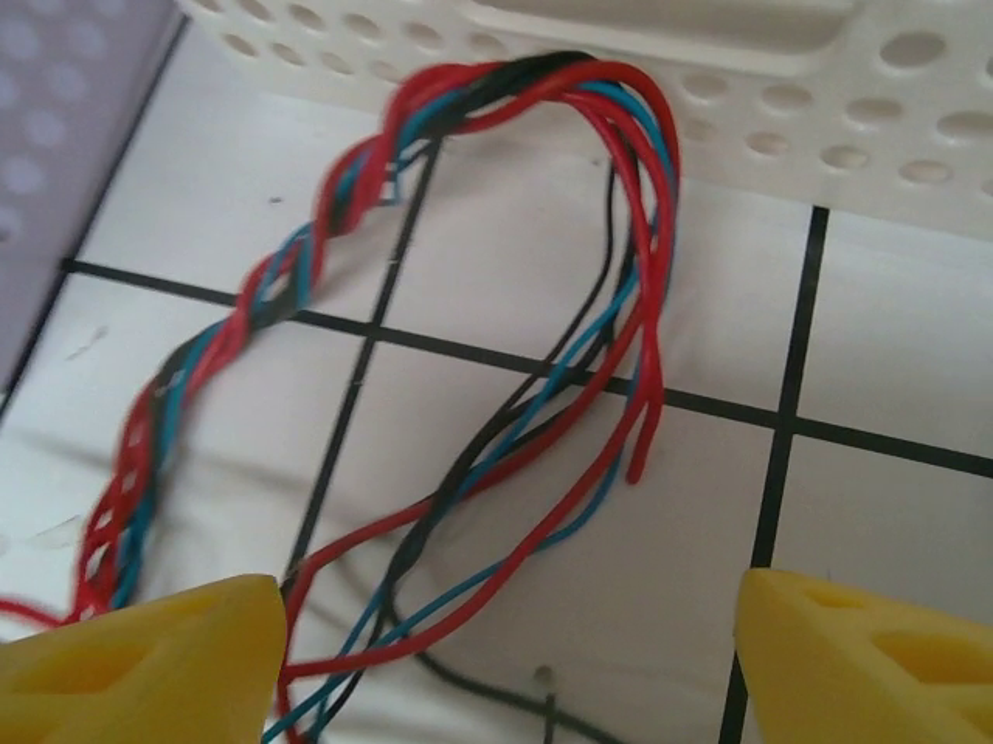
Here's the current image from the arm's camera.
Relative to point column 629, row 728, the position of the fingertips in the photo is higher.
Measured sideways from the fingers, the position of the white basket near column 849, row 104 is 6 cm to the right.
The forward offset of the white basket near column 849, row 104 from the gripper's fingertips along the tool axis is 5 cm.
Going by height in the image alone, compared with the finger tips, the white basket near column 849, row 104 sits higher.
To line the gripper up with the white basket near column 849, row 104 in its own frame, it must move 7 cm up.
